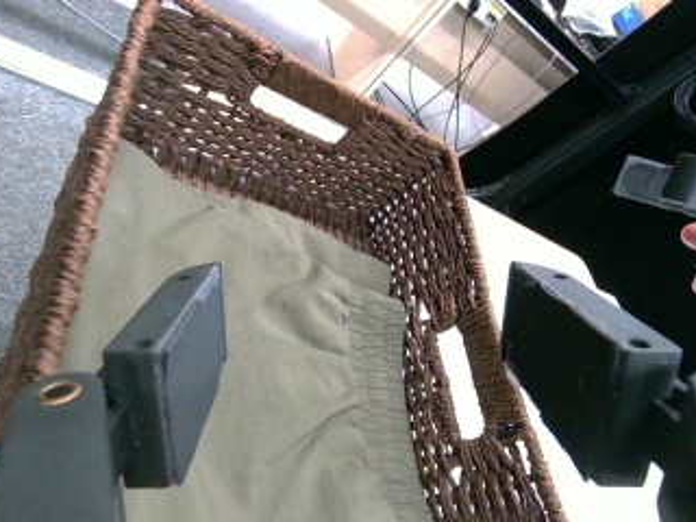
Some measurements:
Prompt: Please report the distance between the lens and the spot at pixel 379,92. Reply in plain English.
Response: Close to 2.27 m.

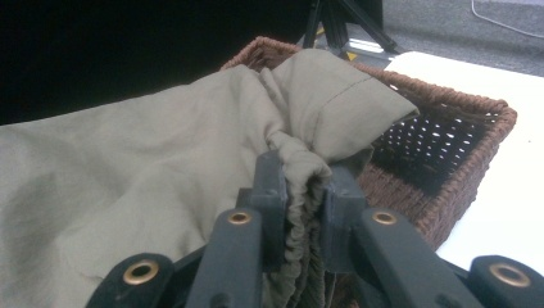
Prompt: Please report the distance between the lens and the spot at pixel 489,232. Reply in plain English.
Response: Close to 0.24 m.

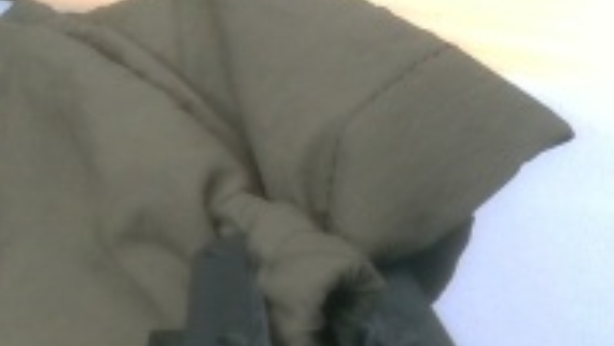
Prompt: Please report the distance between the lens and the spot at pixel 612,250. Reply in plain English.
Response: Close to 0.27 m.

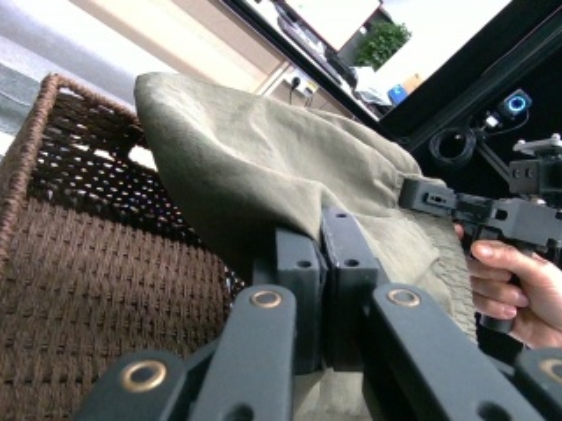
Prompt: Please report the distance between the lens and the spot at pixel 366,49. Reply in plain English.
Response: Close to 3.16 m.

